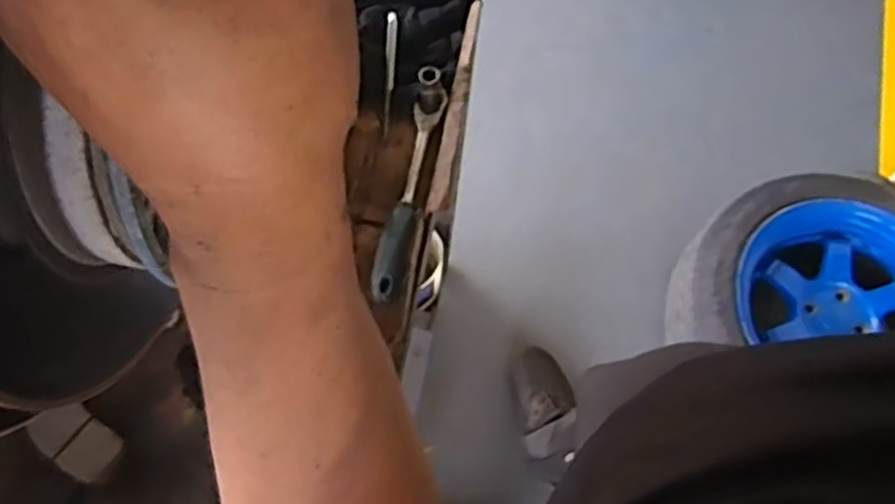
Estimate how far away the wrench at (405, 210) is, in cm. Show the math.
Edges: (437, 68), (382, 302)
Actual span across the line of sight ≈ 23.5 cm
Apparent span = √((437 - 382)² + (302 - 68)²) = 240 px
Focal length ≈ 750 px
Distance = focal length × actual span / apparent span = 750 × 23.5 / 240 = 73.4 cm
